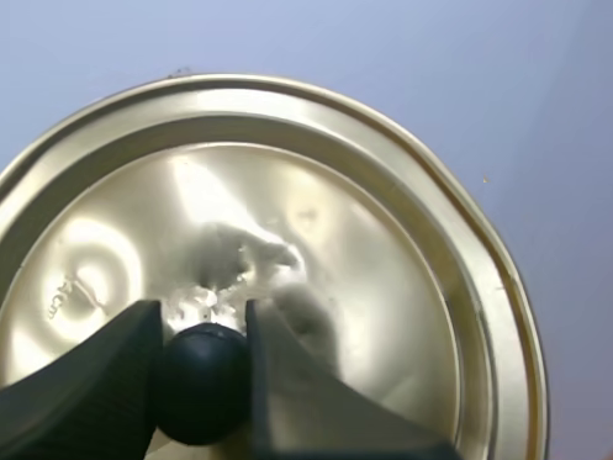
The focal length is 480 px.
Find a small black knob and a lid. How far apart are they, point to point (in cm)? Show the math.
Small black knob: pixel (201, 371), depth ≈ 11.3 cm
Lid: pixel (204, 193), depth ≈ 14.9 cm
Difference across the image ≈ 4.2 cm
Depth difference = 14.9 - 11.3 = 3.6 cm
Distance = √(difference across the image² + depth difference²) = √(4.2² + 3.6²) = 5.5 cm
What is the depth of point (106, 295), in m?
0.144
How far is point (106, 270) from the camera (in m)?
0.146
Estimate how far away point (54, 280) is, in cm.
14.8
